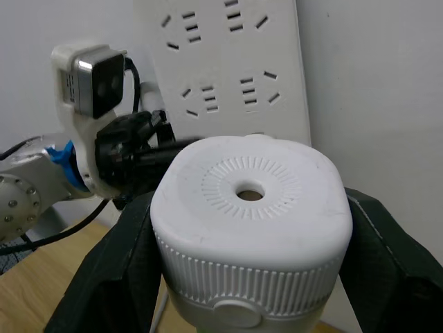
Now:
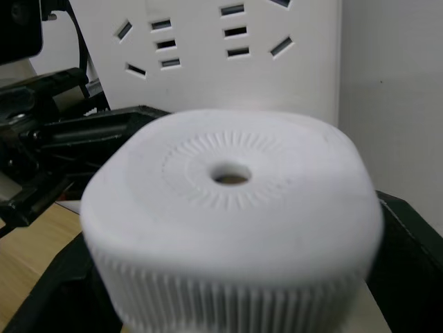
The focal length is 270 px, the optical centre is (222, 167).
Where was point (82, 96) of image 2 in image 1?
[149, 128]
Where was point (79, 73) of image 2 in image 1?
[148, 114]
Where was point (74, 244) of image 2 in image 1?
on the gripper
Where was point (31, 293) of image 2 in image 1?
on the gripper
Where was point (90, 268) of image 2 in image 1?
on the gripper
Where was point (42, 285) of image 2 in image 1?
on the gripper
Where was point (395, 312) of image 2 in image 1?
on the gripper
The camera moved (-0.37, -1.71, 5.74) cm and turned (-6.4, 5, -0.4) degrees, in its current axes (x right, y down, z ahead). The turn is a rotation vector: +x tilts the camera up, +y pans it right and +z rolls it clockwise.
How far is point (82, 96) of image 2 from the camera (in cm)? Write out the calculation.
In image 1: (149, 128)
Lens distortion: small
Corrected for the turn = (149, 128) rotated by (6.4, -5, 0.4) degrees = (121, 94)
Parallax in x = 121 - 82 = 39 px
Pixels from centre = 121 - 222 = -101 px
Depth = (focal length * move right - pixels from centre * move ahead) / parallax = (270 * (-0.37) - (-101) * 5.74) / 39 = (-99.9 - (-579.74)) / 39 = 479.84 / 39 = 12.3 cm
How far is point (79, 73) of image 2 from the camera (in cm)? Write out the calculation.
In image 1: (148, 114)
Lens distortion: small
Corrected for the turn = (148, 114) rotated by (6.4, -5, 0.4) degrees = (120, 79)
Parallax in x = 120 - 79 = 41 px
Pixels from centre = 120 - 222 = -102 px
Depth = (focal length * move right - pixels from centre * move ahead) / parallax = (270 * (-0.37) - (-102) * 5.74) / 41 = (-99.9 - (-585.48)) / 41 = 485.58 / 41 = 11.8 cm
